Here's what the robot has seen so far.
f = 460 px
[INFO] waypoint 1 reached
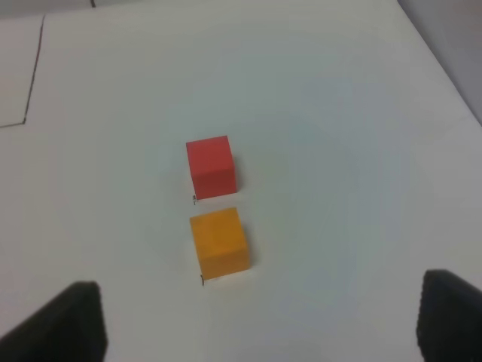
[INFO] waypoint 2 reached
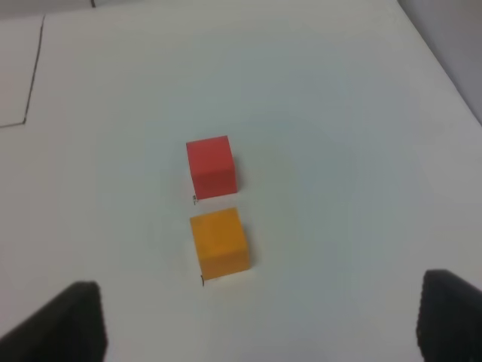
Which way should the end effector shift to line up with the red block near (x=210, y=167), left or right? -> left
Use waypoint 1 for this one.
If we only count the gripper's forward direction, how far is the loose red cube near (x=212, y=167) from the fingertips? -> around 29.1 cm
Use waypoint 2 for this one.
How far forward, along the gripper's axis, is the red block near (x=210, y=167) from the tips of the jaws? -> around 29.1 cm
